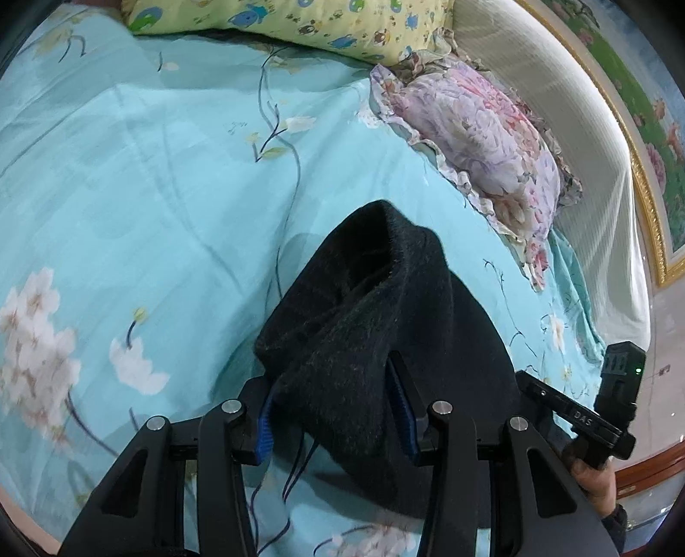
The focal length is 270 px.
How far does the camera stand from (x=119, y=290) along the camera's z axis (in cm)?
7.9

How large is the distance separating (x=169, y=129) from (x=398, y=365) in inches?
6.65

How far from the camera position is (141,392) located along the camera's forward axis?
0.234ft

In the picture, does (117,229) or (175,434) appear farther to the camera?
(117,229)

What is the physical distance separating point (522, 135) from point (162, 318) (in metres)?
0.528

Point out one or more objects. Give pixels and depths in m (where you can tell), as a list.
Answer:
- yellow cartoon-print pillow [291, 20]
- blue floral bedspread [140, 191]: 0.095 m
- white headboard [571, 128]
- pink floral pillow [479, 132]: 0.314 m
- black pants [369, 325]: 0.096 m

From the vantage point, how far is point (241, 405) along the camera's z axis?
75 mm

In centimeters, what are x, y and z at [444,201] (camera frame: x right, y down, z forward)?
(12.0, -9.1, 28.6)

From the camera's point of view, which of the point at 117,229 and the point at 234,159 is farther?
the point at 234,159

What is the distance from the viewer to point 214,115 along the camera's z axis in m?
0.136

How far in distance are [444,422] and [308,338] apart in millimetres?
59

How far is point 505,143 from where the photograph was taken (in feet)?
1.070

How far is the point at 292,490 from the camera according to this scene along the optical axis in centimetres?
8.5

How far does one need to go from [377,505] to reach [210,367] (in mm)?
109

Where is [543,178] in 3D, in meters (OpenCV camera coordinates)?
(0.366, -0.185, 0.353)

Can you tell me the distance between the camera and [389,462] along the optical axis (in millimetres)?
94

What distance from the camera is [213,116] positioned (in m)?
0.135
